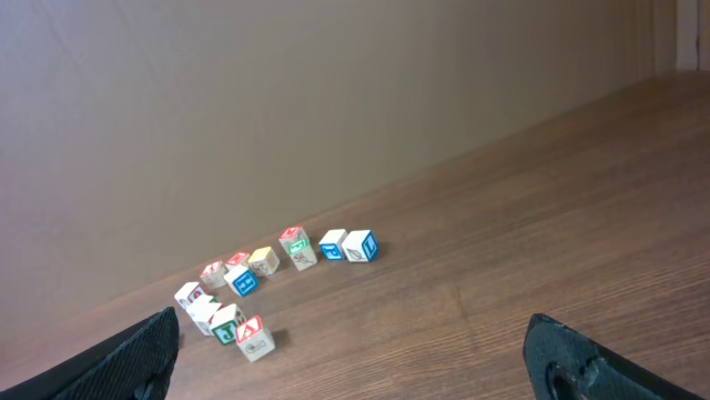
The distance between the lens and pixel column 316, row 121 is 579 millimeters.
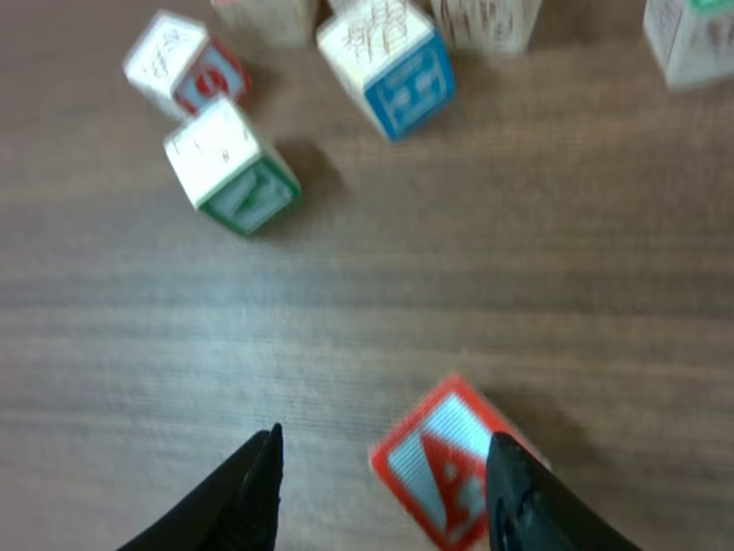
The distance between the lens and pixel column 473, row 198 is 161 millimeters.
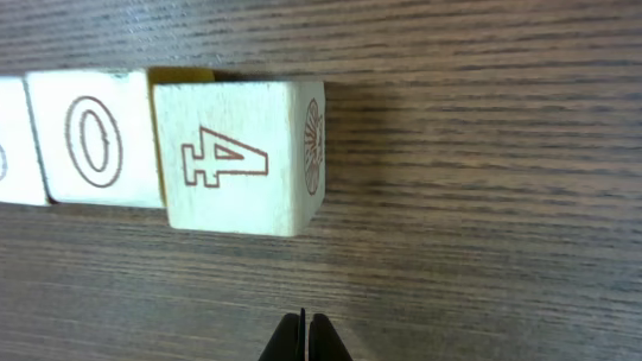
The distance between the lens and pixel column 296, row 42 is 96 millimeters.
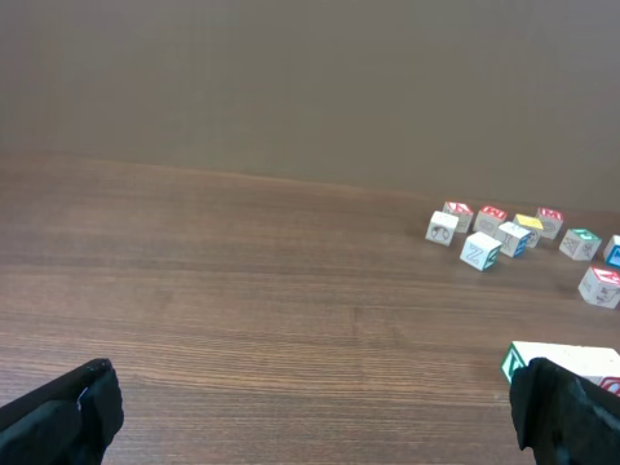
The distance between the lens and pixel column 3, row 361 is 295 millimeters.
